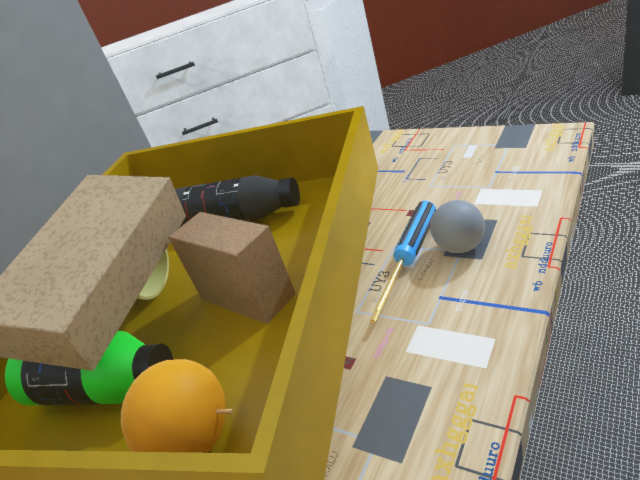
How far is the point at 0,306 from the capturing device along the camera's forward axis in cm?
33.5

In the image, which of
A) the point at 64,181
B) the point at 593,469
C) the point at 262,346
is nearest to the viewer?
the point at 262,346

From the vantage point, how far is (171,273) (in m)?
0.507

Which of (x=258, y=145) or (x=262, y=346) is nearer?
(x=262, y=346)

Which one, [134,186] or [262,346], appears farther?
[134,186]

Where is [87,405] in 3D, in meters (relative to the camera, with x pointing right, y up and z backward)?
(-0.177, -0.126, -0.388)

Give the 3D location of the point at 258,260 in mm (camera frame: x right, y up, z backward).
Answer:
(-47, -16, -386)

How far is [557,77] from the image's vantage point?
2.452 metres

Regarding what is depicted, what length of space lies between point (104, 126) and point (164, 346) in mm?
582

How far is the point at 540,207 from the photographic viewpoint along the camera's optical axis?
0.437 meters

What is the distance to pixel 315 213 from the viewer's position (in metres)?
0.524

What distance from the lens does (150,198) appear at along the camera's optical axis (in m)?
0.399

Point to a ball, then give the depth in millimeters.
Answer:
[457,226], 390 millimeters

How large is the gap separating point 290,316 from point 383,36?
8.989 ft

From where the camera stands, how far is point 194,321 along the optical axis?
0.435 metres

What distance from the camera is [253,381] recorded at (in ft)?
1.187

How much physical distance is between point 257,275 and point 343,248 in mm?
69

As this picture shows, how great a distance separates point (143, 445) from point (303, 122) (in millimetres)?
363
